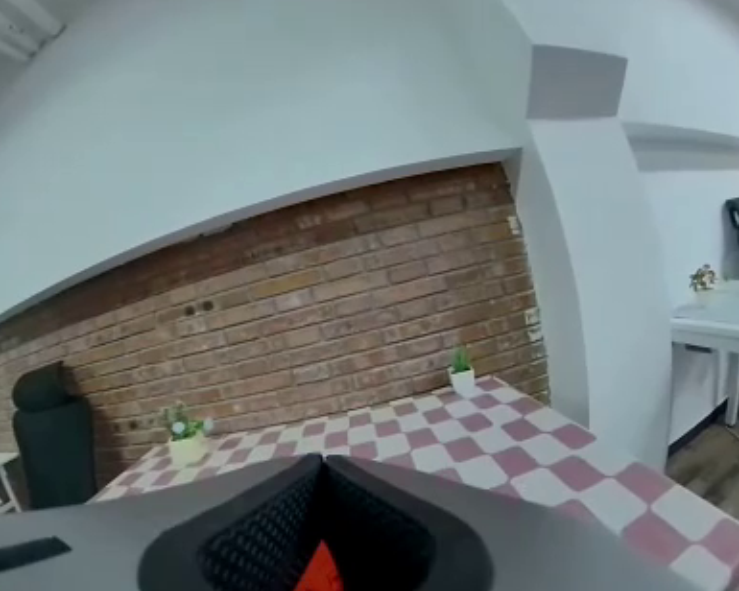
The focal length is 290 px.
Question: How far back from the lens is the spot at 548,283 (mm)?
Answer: That's 871mm.

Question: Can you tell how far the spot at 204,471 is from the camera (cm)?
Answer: Somewhere near 61.7cm.

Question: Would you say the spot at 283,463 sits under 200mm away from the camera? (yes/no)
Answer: Yes.

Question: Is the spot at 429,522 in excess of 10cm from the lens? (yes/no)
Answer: No.

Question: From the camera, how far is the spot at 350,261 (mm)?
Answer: 895mm.

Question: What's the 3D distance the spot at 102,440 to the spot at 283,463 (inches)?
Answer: About 53.4in apart.

